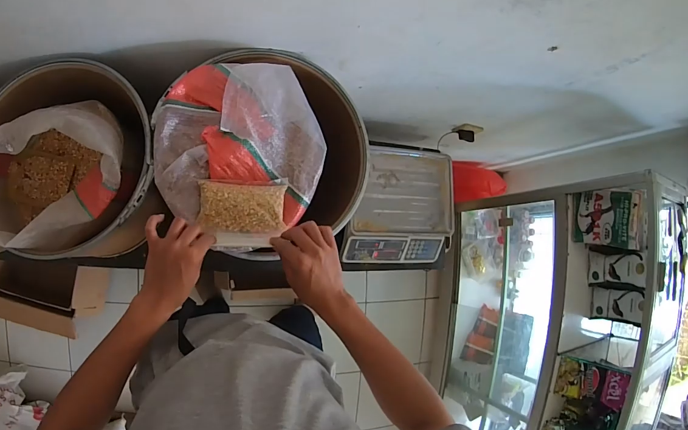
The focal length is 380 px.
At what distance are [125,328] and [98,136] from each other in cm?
30.3

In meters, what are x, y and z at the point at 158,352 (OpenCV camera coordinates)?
(-0.239, 0.185, 0.429)

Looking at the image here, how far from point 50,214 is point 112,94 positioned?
0.791 ft

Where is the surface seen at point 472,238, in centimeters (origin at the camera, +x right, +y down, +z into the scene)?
(54.7, 9.4, 150.8)

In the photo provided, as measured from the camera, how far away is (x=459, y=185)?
1594 millimetres

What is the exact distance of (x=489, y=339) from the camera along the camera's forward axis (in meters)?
1.56

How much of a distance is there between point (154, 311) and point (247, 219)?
19.8 centimetres

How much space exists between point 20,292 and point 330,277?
1.09m

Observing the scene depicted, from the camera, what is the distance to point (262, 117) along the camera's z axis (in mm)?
572

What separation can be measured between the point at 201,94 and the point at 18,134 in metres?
0.33

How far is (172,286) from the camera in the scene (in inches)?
17.06

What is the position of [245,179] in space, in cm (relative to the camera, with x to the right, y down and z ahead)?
(-15.3, -5.6, 57.3)

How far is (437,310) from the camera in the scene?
1.59 m

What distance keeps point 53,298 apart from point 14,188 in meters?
0.55

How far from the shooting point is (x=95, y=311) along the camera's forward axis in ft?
3.37

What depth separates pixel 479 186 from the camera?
157.2 cm

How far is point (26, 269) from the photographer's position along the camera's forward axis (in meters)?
0.85

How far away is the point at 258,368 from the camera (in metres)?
0.38
